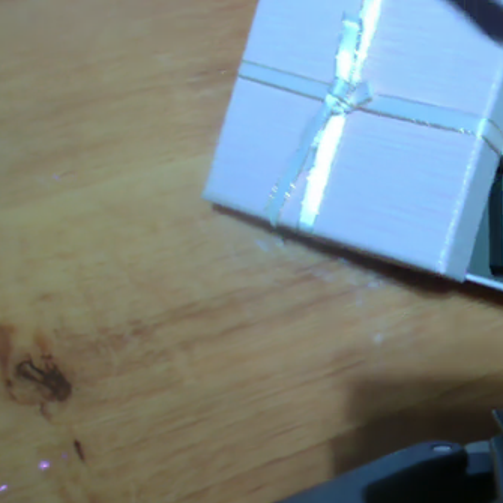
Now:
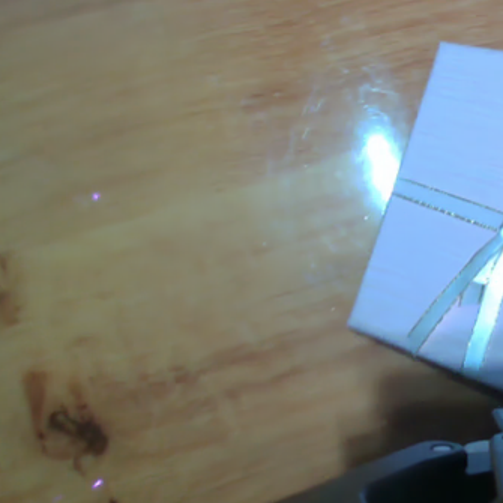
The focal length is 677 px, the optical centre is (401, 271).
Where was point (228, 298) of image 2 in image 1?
[181, 258]
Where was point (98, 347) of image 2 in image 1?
[60, 303]
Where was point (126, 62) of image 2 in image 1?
[83, 40]
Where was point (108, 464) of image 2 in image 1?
[72, 409]
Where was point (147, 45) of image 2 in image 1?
[103, 25]
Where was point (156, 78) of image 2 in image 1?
[112, 56]
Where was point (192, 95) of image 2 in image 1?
[146, 71]
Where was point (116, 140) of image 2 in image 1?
[74, 112]
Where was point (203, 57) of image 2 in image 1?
[155, 37]
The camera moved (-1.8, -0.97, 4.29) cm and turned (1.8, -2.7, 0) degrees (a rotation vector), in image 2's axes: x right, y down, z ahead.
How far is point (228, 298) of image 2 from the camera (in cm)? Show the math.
Same point in image 1: (181, 258)
Lens distortion: small
Corrected for the turn = (181, 258) rotated by (-1.8, 2.7, 0) degrees = (216, 279)
Disparity in y = 279 − 298 = -19 px
Pixels from centre = 279 − 271 = 8 px
Depth = (focal length × move down − pixels from centre × move ahead) ÷ disparity = (677 × (-0.97) − 8 × 4.29) ÷ (-19) = (-656.69 − 34.32) ÷ (-19) = -691.01 ÷ (-19) = 36.4 cm
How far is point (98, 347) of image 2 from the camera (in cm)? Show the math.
Same point in image 1: (60, 303)
Lens distortion: small
Corrected for the turn = (60, 303) rotated by (-1.8, 2.7, 0) degrees = (98, 323)
Disparity in y = 323 − 347 = -24 px
Pixels from centre = 323 − 271 = 52 px
Depth = (focal length × move down − pixels from centre × move ahead) ÷ disparity = (677 × (-0.97) − 52 × 4.29) ÷ (-24) = (-656.69 − 223.08) ÷ (-24) = -879.77 ÷ (-24) = 36.7 cm
